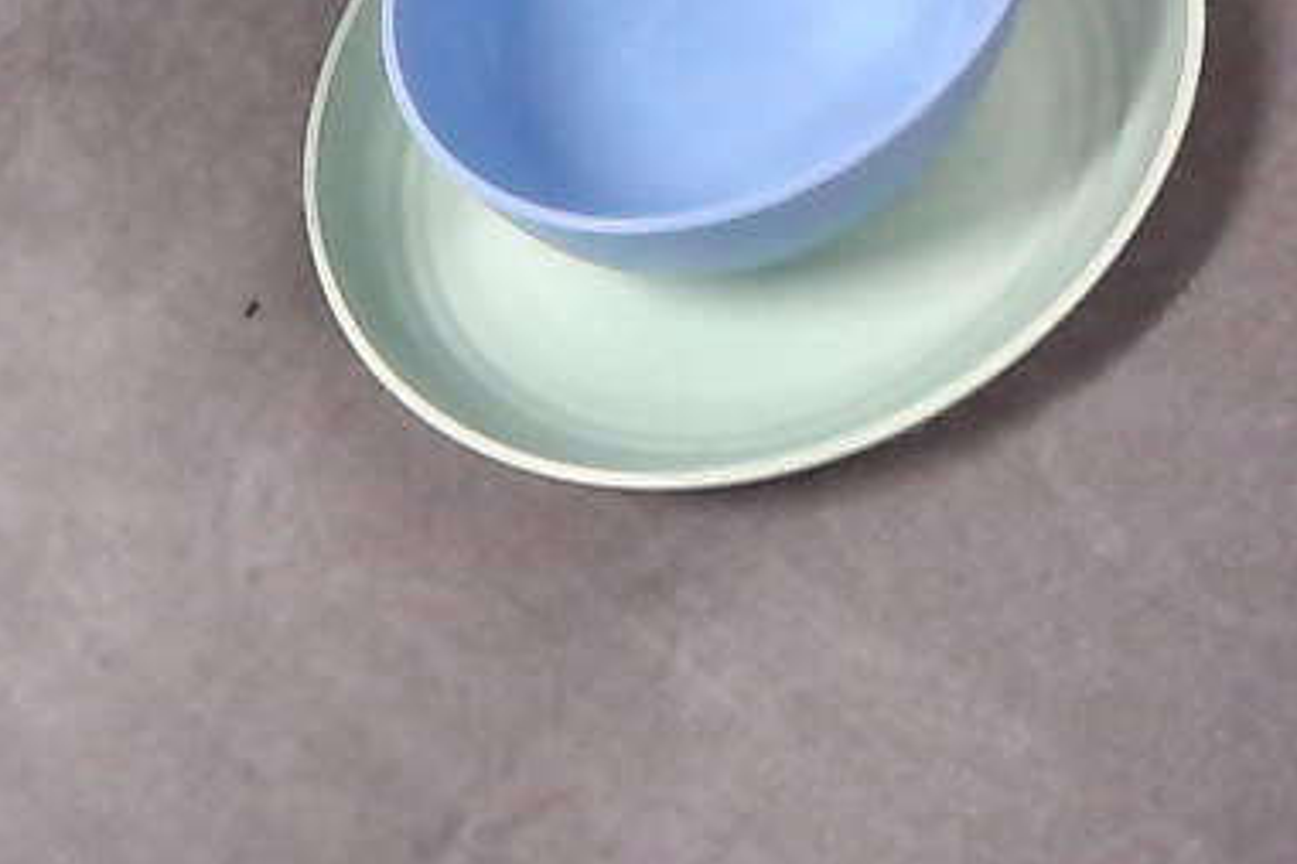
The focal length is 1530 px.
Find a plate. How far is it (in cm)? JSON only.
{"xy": [588, 373], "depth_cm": 35.4}
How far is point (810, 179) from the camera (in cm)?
28.1
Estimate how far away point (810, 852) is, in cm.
30.3
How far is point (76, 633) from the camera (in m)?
0.38
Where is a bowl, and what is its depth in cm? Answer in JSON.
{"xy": [697, 11], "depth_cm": 36.8}
